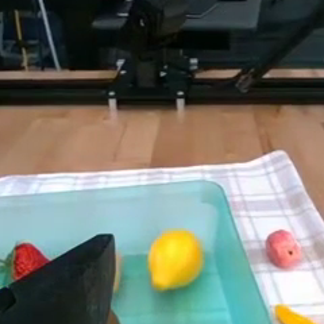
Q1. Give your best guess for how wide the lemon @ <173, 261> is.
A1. 4.2 cm.

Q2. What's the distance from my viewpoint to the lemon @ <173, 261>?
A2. 33.2 cm.

